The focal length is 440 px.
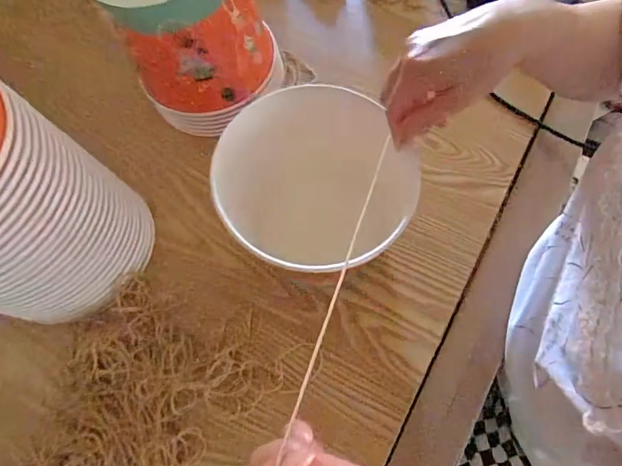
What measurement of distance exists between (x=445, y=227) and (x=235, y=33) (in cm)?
29.6

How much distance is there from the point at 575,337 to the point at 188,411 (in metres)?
0.340

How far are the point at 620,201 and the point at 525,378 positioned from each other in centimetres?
20.3

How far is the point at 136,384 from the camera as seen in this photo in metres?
0.441

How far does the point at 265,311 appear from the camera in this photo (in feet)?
1.510

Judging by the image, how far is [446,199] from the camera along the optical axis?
471 mm

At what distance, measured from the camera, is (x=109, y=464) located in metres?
0.412

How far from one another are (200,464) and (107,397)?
0.104 m

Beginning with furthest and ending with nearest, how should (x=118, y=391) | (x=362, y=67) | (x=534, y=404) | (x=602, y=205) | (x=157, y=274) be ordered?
(x=362, y=67) > (x=157, y=274) > (x=118, y=391) > (x=534, y=404) > (x=602, y=205)

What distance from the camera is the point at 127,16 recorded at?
414 millimetres

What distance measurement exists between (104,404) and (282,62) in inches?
16.52

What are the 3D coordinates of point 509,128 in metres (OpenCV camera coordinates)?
(0.237, -0.124, 0.485)

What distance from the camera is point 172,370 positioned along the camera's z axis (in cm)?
44.3

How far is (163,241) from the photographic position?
1.665 ft

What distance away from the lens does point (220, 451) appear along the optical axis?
424 millimetres

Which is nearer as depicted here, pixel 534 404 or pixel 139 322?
pixel 534 404

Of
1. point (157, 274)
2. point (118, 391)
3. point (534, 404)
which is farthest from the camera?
point (157, 274)

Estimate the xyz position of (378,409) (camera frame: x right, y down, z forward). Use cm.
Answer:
(6.6, 16.5, 41.0)

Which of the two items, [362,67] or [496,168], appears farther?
[362,67]

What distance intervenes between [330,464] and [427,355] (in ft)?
0.664

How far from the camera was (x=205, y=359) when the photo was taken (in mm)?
446

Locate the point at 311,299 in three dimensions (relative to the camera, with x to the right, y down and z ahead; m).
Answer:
(0.004, 0.068, 0.458)

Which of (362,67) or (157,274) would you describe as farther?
(362,67)
